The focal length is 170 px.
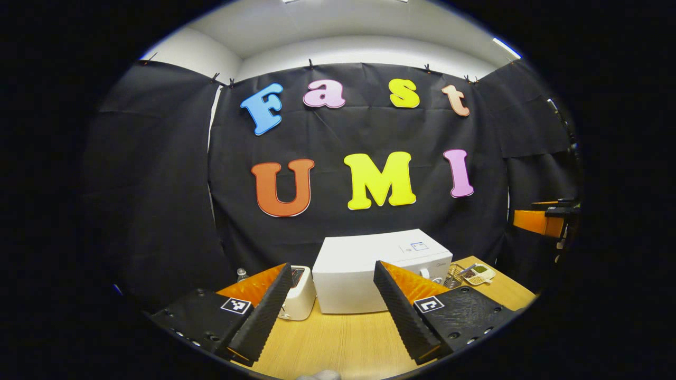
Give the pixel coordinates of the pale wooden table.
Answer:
[344,343]

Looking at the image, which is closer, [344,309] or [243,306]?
[243,306]

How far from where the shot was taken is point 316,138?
0.742 metres

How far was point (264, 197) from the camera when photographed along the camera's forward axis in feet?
2.373

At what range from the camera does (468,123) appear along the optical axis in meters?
0.683

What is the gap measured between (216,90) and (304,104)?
1.936ft

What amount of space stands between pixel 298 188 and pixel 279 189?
0.090 metres

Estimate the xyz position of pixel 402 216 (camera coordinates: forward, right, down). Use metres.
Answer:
(0.745, 0.315, 0.126)

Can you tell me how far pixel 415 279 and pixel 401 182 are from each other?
704 mm

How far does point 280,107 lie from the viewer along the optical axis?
72.5 centimetres

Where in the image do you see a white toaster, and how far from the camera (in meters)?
(299, 298), 0.366 meters

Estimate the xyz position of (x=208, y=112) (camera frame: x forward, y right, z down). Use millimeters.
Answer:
(619, -689, -495)

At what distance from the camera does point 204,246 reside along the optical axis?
0.593 meters

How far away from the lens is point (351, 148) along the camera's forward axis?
0.748 meters

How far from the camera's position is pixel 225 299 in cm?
6.3

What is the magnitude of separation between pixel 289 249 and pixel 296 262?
7.9 centimetres

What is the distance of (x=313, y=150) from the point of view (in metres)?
0.746

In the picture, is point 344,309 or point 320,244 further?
point 320,244

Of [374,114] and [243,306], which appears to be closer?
[243,306]
